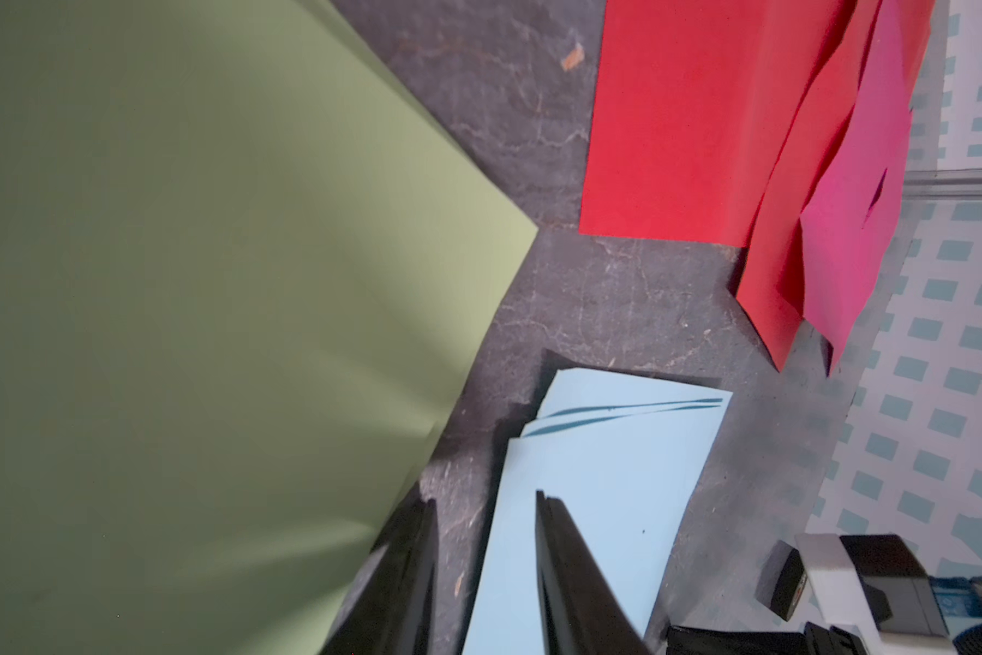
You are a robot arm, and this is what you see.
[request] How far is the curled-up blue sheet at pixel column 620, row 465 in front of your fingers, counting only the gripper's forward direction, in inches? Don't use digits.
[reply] Two inches
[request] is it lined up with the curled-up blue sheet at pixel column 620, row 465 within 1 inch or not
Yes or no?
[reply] No
